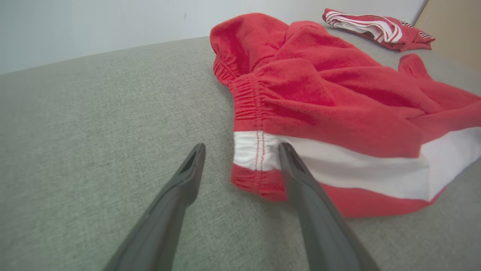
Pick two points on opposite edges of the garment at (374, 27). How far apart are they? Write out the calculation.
True span ~ 23.6 cm
Endpoints: (325, 10), (430, 47)
Span in pixels = sqrt((430 - 325)**2 + (47 - 10)**2) = 111 px
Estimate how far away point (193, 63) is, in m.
0.228
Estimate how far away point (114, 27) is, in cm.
38.7
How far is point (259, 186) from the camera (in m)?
0.106
